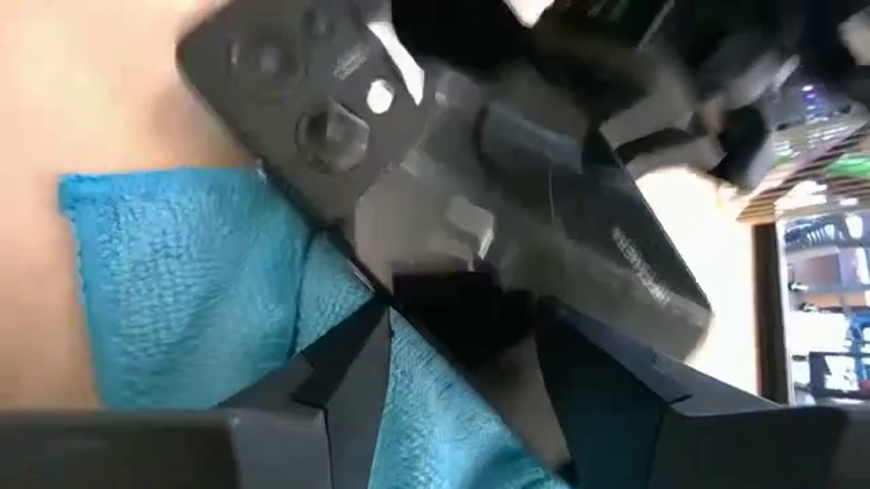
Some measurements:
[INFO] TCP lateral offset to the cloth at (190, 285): 6.5 cm to the left
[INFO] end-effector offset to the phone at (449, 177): 0.7 cm to the left, then 3.2 cm up, then 1.5 cm forward
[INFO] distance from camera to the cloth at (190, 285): 9.8 cm
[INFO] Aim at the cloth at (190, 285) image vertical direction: up
